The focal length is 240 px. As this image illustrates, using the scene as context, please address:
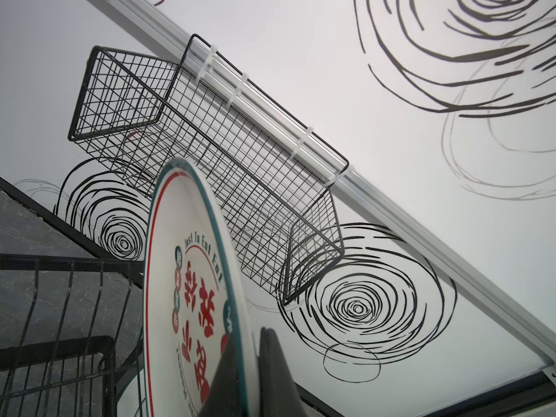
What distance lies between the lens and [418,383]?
0.538 meters

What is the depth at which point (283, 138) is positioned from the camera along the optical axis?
13.06 inches

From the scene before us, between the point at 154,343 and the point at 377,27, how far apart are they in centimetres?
39.1

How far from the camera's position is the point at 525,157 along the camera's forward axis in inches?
13.70

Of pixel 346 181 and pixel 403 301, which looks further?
pixel 403 301

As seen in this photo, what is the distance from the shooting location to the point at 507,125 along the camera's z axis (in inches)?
13.17

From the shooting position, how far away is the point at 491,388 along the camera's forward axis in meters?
0.513

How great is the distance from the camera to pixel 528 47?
0.301 meters

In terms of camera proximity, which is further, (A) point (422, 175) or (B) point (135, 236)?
(B) point (135, 236)

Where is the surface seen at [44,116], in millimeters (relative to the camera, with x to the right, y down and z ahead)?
(-434, -160, 388)

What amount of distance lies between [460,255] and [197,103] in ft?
1.514

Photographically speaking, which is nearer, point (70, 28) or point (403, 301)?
point (70, 28)

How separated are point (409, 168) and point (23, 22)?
642 millimetres

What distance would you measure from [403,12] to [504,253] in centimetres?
35.8

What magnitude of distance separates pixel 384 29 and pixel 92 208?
1.887ft

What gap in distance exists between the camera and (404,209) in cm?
38.9

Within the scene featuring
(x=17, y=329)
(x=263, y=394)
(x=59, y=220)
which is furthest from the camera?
(x=59, y=220)

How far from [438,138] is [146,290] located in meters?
0.391

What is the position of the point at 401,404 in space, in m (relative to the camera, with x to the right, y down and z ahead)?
(0.272, 0.412, 0.568)

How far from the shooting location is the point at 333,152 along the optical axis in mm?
337

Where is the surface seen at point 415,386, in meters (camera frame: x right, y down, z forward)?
(0.288, 0.354, 0.543)

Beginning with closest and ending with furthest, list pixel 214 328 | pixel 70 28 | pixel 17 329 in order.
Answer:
pixel 214 328 → pixel 17 329 → pixel 70 28

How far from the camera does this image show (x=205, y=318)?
0.130 metres
